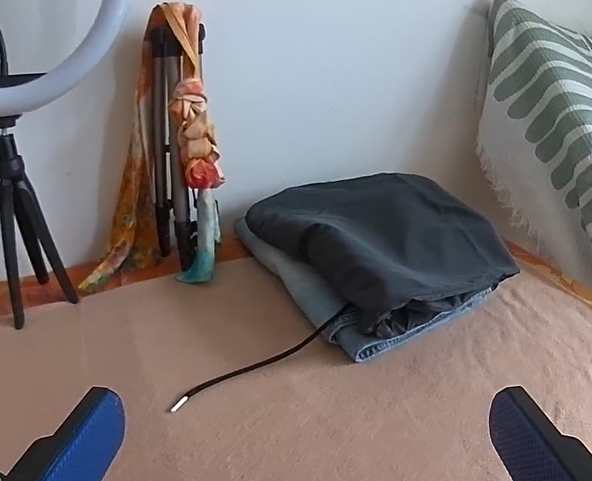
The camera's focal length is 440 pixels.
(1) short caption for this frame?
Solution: Clothes stacked by a white wall
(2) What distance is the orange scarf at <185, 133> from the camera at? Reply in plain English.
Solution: The z-distance from the camera to the orange scarf at <185, 133> is 18.0 inches.
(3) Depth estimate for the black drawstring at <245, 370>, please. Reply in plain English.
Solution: The camera is separated from the black drawstring at <245, 370> by 15.4 inches.
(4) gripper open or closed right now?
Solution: It's open, with the two fingers wide apart.
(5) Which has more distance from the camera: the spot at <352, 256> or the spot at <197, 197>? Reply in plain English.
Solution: Comparing how far the spot at <197, 197> and the spot at <352, 256> are from the camera, the farther is the spot at <197, 197>.
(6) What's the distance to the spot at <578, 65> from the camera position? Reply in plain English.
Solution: The depth of the spot at <578, 65> is 25.8 inches.
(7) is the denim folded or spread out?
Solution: The denim is folded.
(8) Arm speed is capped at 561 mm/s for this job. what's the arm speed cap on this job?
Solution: The arm speed cap is 561 mm/s.
